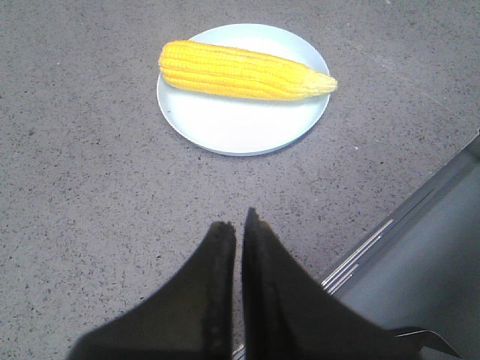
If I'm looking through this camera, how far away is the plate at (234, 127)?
Approx. 38 cm
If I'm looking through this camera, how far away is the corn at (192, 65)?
Approx. 37 cm
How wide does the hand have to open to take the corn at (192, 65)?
Approx. 5 cm
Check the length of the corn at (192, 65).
Approx. 18 cm
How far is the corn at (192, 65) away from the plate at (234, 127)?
Approx. 7 cm
